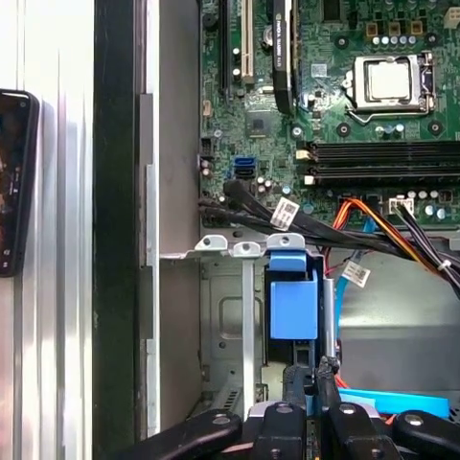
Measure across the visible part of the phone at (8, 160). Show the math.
Real size ≈ 16.5 cm
Opposite edges: (8, 90), (8, 276)
Size in pixels = 276 − 90 = 186 px
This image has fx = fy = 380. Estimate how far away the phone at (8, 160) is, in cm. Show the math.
Distance from the camera = focal length × real size / size in pixels = 380 × 16.5 / 186 = 33.7 cm
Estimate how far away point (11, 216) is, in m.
0.33
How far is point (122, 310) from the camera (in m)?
0.16
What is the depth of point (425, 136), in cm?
31.1
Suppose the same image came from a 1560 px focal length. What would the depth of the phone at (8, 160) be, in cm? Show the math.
Distance from the camera = focal length × real size / size in pixels = 1560 × 16.5 / 186 = 138.4 cm
